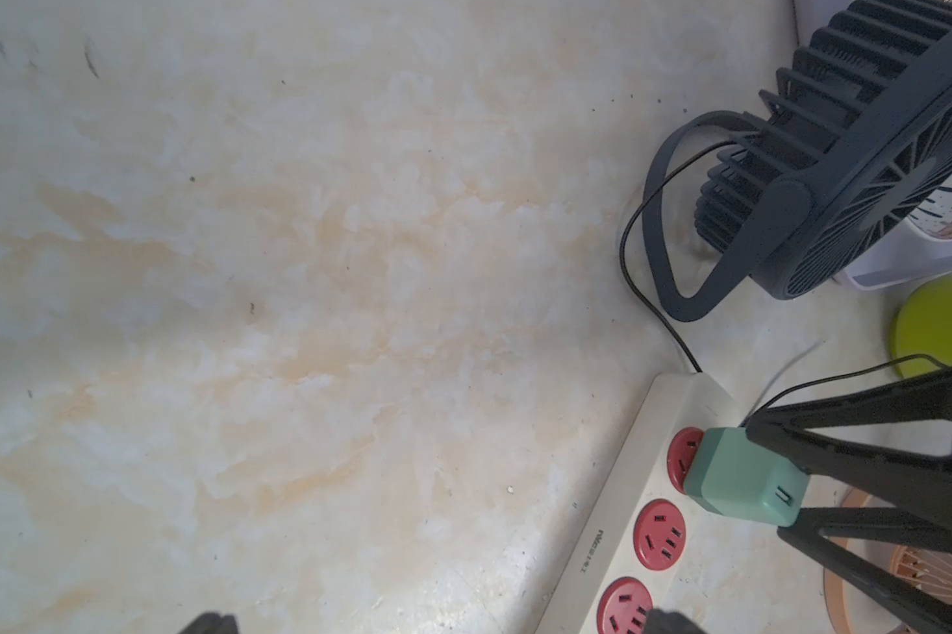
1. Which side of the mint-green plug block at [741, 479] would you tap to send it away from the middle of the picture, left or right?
left
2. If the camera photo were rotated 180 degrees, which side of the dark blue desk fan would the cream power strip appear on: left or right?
right
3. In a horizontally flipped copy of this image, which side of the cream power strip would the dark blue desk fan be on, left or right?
left
